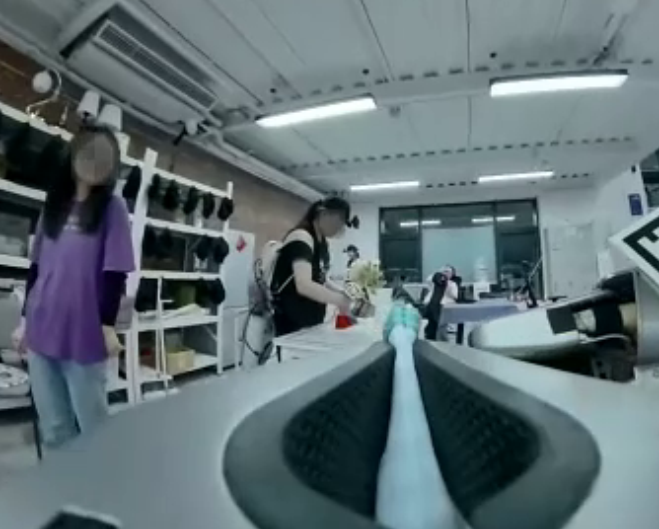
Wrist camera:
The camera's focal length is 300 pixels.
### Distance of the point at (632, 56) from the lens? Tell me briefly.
Looks like 135 cm.

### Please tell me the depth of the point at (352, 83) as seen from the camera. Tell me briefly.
Its depth is about 261 cm.

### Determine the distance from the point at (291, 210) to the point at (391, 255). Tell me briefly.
About 198 cm apart.

